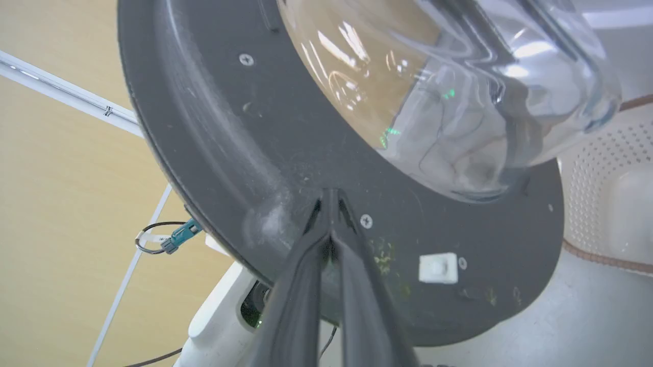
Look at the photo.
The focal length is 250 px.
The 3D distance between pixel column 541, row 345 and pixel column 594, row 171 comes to 32.3 cm.
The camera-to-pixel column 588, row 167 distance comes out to 43.2 cm.
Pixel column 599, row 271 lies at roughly 39.1 cm from the camera.
